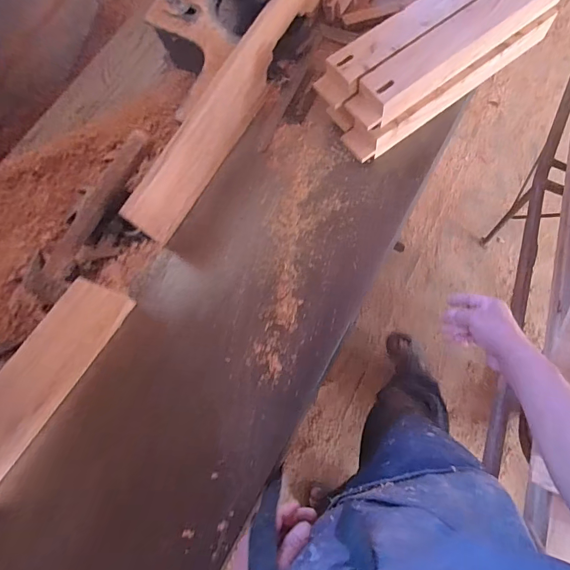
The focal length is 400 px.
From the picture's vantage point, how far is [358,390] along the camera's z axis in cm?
137.6

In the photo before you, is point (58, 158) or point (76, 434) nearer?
point (76, 434)

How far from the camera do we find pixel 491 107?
1.54 m

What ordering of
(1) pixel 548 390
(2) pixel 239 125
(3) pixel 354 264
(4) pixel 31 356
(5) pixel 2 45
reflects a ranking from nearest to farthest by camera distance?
(1) pixel 548 390 → (4) pixel 31 356 → (3) pixel 354 264 → (2) pixel 239 125 → (5) pixel 2 45

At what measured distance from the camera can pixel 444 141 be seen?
0.68 metres

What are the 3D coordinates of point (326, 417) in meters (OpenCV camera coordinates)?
(0.151, 0.448, 1.365)

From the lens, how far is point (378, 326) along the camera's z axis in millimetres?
1399

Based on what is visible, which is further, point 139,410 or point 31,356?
point 139,410

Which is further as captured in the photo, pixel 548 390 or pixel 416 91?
pixel 416 91

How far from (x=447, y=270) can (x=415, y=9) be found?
98.3cm

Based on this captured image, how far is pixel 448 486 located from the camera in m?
0.49

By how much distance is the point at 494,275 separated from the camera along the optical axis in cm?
139.4

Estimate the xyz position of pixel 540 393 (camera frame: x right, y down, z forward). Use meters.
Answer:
(0.293, 0.124, 0.419)

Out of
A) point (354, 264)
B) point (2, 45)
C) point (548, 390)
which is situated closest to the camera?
point (548, 390)

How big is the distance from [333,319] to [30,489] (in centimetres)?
51.6

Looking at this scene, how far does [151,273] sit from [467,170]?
1.33 meters

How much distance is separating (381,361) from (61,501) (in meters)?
0.98

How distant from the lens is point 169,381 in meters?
0.65

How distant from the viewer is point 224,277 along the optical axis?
2.217 feet

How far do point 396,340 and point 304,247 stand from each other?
2.510ft

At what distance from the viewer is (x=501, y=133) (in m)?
1.50

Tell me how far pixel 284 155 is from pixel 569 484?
2.051 feet

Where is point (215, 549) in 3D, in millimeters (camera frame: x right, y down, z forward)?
(-88, 357, 576)
